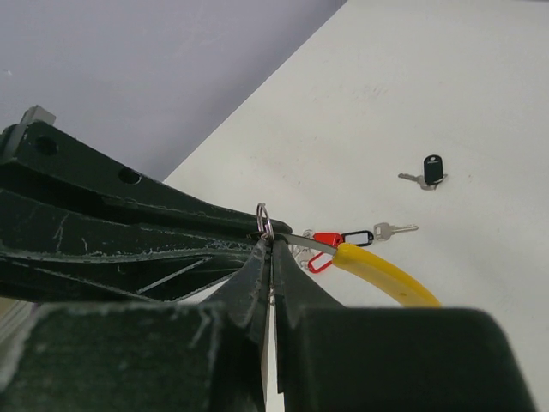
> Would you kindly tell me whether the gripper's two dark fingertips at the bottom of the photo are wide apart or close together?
The two dark fingertips are close together.
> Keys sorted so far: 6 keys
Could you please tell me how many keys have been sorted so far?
So far, 6 keys have been sorted.
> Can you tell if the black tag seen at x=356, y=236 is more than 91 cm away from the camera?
No
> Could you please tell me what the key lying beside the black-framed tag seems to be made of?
Silver-coloured metal
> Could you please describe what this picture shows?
A dark gripper is in front of a metal ring and a curved yellow-covered piece, with several keys and red and black tags lying on a pale surface beyond.
